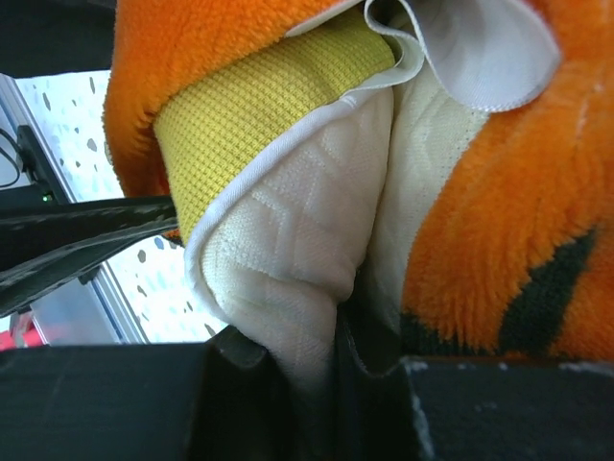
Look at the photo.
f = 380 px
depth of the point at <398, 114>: 8 cm
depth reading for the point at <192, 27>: 7 cm
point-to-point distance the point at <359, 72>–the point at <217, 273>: 5 cm
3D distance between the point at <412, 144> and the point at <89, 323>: 58 cm
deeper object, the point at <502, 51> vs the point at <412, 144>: the point at <412, 144>
